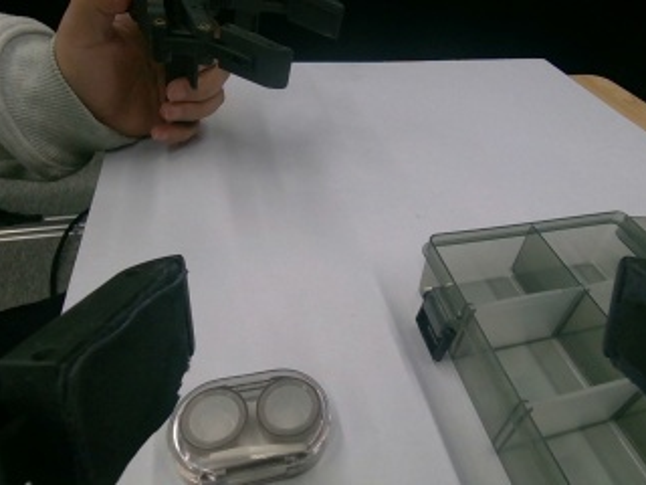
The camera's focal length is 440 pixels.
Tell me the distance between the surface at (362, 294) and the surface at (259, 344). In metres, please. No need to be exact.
0.06 metres
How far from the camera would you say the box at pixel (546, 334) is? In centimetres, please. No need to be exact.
23 centimetres
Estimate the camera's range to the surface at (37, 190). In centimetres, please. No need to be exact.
138 centimetres
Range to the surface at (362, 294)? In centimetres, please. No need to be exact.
25 centimetres
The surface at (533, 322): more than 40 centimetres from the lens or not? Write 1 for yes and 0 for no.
0
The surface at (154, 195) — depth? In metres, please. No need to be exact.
0.31 metres
